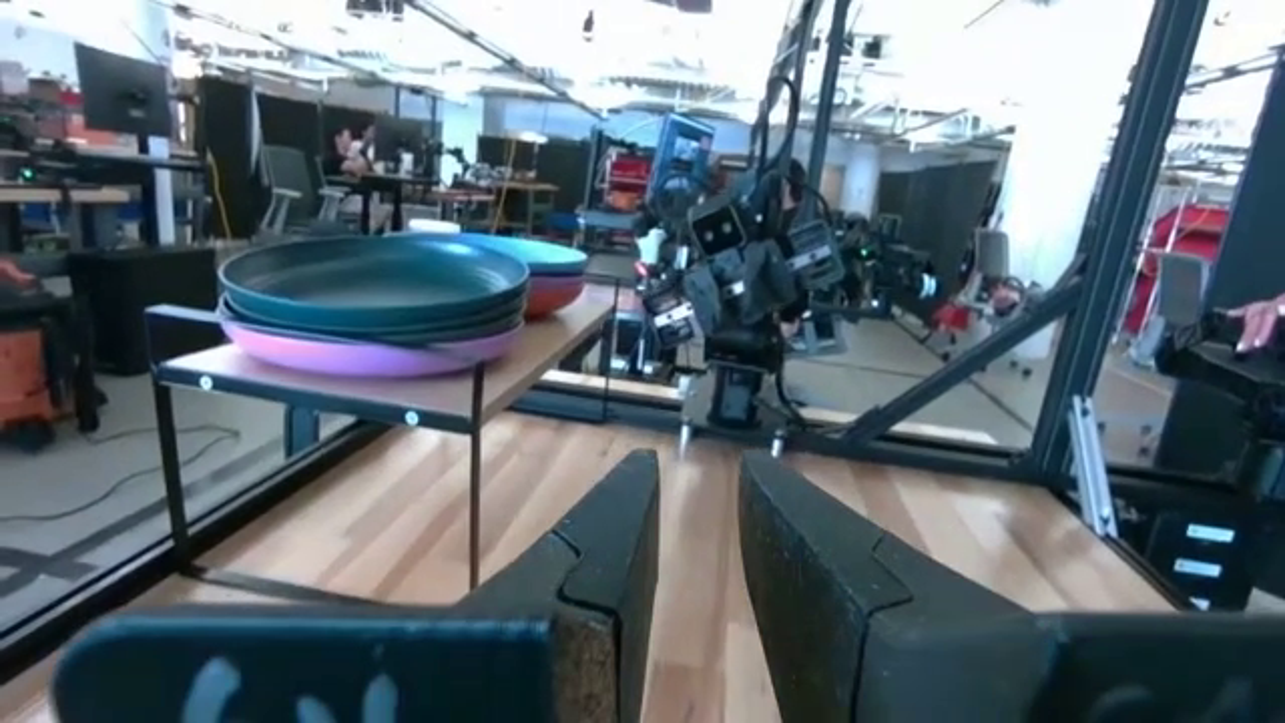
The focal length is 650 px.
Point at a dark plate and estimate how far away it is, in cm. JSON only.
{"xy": [354, 282], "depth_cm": 46.7}
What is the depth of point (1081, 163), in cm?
383.2
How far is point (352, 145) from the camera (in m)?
4.785
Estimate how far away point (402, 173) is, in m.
4.811
